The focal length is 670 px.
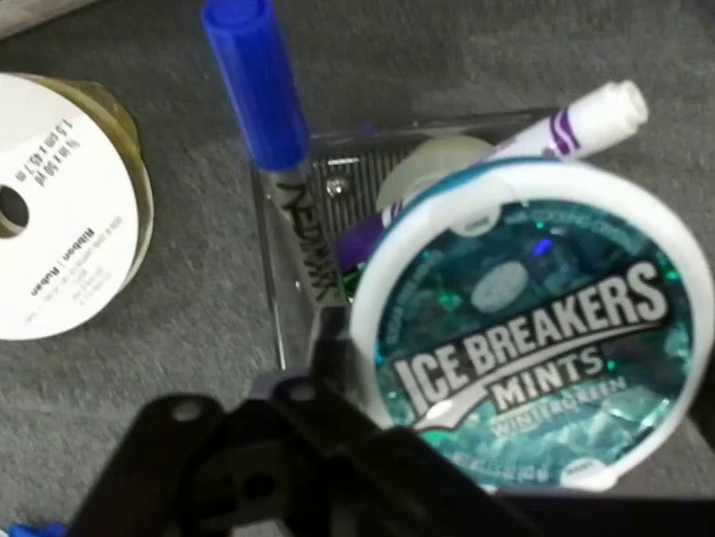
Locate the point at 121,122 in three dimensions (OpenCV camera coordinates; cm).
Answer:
(-9.0, -5.6, 26.4)

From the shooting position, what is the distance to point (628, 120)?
0.584ft

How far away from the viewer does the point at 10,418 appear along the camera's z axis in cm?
29.9

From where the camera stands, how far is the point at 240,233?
0.281m

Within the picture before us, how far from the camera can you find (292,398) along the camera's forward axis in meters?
0.116

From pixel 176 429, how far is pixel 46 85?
0.191m

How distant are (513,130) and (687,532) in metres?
0.206

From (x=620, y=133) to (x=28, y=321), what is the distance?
22.7 cm

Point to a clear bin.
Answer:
[363, 176]

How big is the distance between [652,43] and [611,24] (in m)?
0.019

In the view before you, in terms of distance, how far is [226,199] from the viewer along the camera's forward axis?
27.7 centimetres

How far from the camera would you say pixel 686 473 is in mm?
314

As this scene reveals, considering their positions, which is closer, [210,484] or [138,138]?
[210,484]

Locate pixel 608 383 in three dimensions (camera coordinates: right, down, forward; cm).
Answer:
(5.4, 2.5, 14.3)

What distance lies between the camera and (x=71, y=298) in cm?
27.0

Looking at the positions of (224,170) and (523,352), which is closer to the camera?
(523,352)

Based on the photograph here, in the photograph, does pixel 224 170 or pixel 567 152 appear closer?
pixel 567 152

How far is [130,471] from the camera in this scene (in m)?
0.098
